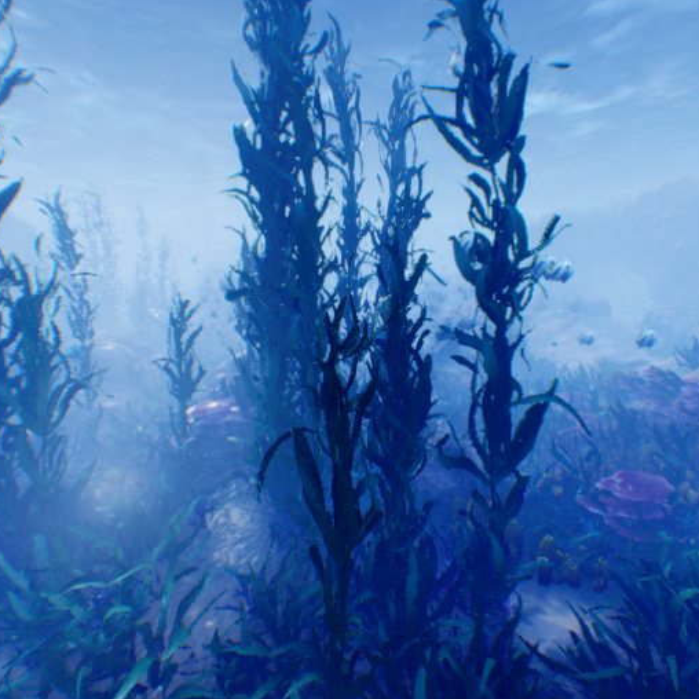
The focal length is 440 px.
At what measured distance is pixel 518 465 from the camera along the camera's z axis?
982 centimetres

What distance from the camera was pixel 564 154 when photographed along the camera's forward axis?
1165 inches

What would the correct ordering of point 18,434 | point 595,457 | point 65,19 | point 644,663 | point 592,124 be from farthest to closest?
point 592,124 → point 65,19 → point 595,457 → point 18,434 → point 644,663

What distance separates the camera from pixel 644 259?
26.9 m

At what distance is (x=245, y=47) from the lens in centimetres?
1617

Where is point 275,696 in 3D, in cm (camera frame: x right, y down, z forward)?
(-67, 326, 438)

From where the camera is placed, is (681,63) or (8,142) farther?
(8,142)

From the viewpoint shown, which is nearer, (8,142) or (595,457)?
(595,457)

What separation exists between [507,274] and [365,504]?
4.70 m

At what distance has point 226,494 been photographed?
7.54 meters

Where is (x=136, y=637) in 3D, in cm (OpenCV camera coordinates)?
(-223, 304, 500)

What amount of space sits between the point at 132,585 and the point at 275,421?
243cm

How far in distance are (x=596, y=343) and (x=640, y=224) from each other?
1153 centimetres

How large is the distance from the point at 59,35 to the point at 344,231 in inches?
633

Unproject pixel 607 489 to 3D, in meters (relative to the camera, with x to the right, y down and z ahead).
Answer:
(4.20, 2.25, 7.00)

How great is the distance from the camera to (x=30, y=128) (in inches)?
1030

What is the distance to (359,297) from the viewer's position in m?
7.61

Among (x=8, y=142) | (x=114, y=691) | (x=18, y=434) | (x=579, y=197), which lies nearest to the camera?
(x=114, y=691)

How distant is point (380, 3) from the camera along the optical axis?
1320 cm

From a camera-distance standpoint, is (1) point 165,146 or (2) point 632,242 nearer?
(2) point 632,242

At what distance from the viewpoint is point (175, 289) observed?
76.4 feet

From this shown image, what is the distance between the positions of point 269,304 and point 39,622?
4139mm

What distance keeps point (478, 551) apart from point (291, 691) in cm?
245
